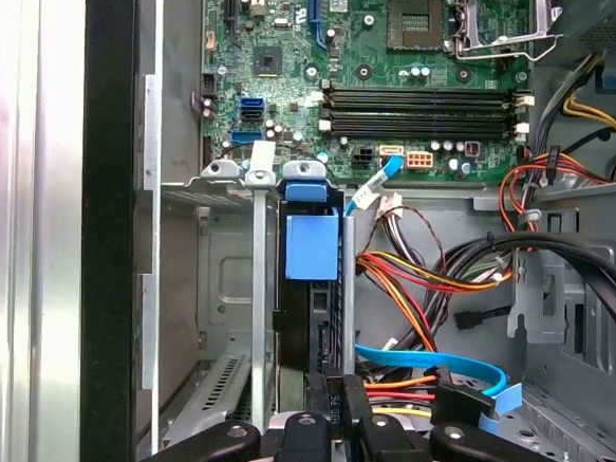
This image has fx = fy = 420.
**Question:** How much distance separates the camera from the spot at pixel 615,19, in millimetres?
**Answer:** 252

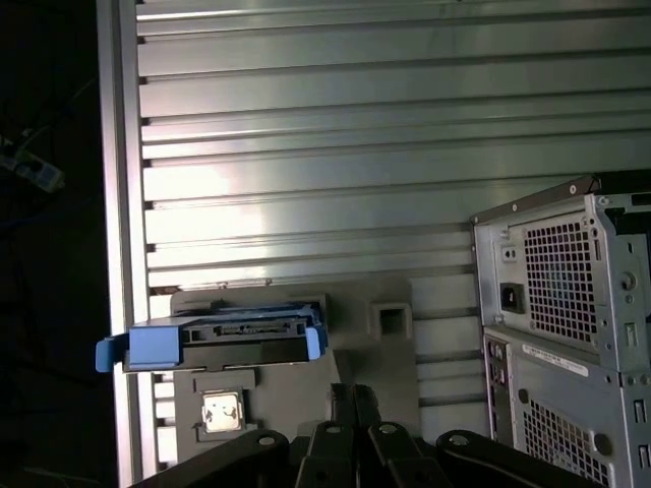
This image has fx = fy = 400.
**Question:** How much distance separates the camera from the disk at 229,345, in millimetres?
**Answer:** 214

